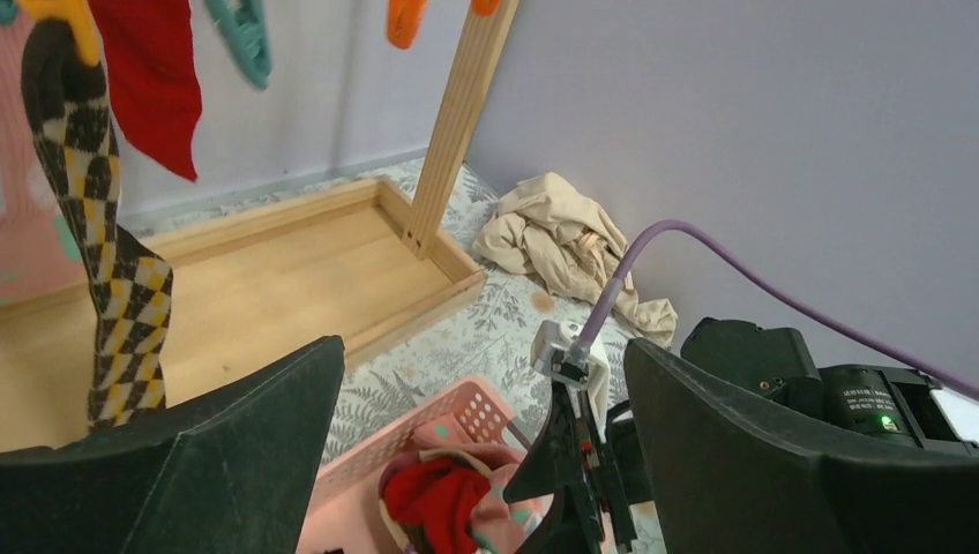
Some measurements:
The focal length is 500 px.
The approach-axis offset between the TCP and the orange clip at pixel 402,29 is 285mm.
The approach-axis offset between the TCP and the red sock at pixel 144,25 is 333mm.
The approach-axis offset between the TCP and the argyle sock at pixel 62,85 is 127mm.
Horizontally, the argyle sock at pixel 62,85 is offset from the gripper to the left.
In the left-right direction, the red sock at pixel 144,25 is displaced from the claw by 280mm to the left.
To line the gripper up with the orange clip at pixel 402,29, it needs to move 63mm to the left.
